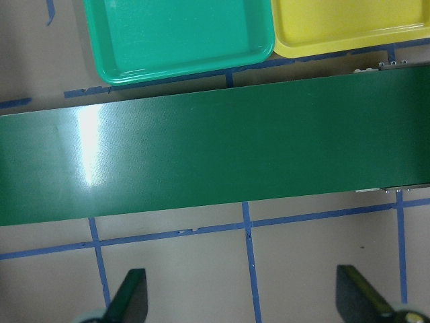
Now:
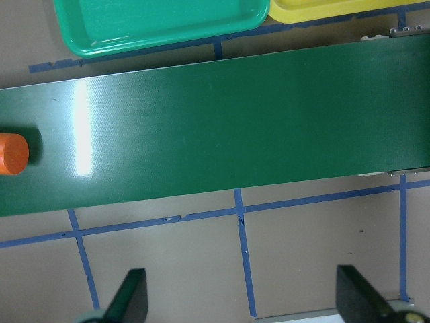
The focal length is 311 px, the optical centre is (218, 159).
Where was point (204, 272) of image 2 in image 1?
[213, 284]
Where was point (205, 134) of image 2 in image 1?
[218, 152]
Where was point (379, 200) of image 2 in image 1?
[378, 218]
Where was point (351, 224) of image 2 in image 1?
[352, 240]
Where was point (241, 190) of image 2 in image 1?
[249, 204]
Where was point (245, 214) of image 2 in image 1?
[252, 228]
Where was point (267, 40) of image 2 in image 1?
[272, 71]
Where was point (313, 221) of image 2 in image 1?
[316, 236]
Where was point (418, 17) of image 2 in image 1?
[405, 53]
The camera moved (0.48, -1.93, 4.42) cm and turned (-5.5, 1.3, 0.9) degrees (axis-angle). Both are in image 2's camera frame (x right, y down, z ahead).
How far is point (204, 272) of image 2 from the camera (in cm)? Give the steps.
In image 1: (213, 284)
Lens distortion: small
With the camera's turn undone = (213, 284) rotated by (5.5, -1.3, -0.9) degrees = (208, 251)
Disparity in y = 251 - 272 = -21 px
Pixels from centre = 251 - 159 = 92 px
Depth = (focal length * move down - pixels from centre * move ahead) / disparity = (311 * (-1.93) - 92 * 4.42) / (-21) = (-600.23 - 406.64) / (-21) = -1006.87 / (-21) = 47.9 cm
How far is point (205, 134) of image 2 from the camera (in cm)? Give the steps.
In image 1: (218, 152)
Lens distortion: small
With the camera's turn undone = (218, 152) rotated by (5.5, -1.3, -0.9) degrees = (211, 122)
Disparity in y = 122 - 134 = -12 px
Pixels from centre = 122 - 159 = -37 px
Depth = (focal length * move down - pixels from centre * move ahead) / disparity = (311 * (-1.93) - (-37) * 4.42) / (-12) = (-600.23 - (-163.54)) / (-12) = -436.69 / (-12) = 36.4 cm
